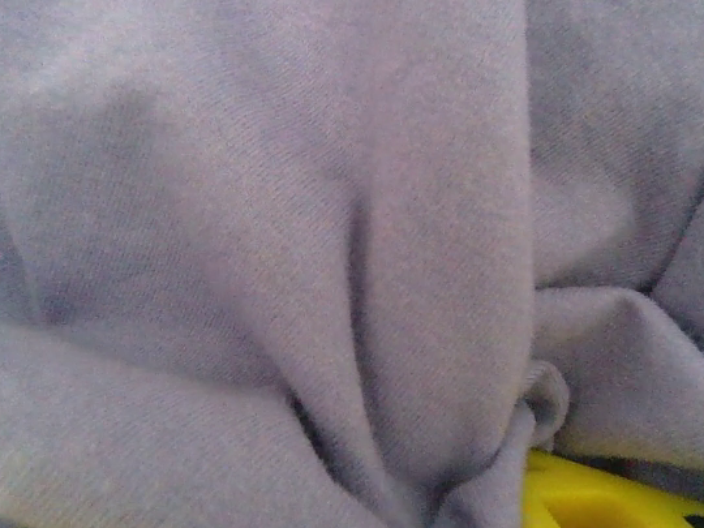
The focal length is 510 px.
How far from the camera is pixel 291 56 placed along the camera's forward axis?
0.224 feet

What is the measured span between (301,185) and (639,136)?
0.049 m

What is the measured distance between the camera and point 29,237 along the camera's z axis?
2.64 inches

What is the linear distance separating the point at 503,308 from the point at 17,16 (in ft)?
0.246

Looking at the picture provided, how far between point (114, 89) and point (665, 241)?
0.081m

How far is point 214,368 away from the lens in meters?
0.066

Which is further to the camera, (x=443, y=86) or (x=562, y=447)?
(x=562, y=447)

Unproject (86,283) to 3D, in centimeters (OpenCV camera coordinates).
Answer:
(-3.5, 0.3, 6.7)

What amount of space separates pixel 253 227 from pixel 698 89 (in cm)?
6.4

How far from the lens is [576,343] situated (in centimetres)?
7.6

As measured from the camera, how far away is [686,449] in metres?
0.064

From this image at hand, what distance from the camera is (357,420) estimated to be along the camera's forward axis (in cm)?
6.6

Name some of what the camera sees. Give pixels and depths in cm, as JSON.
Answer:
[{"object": "t-shirt", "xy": [387, 219], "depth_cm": 6.4}]

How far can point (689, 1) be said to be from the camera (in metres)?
0.070

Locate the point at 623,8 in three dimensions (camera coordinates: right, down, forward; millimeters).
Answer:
(38, -36, 70)

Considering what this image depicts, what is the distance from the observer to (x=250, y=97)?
0.068m
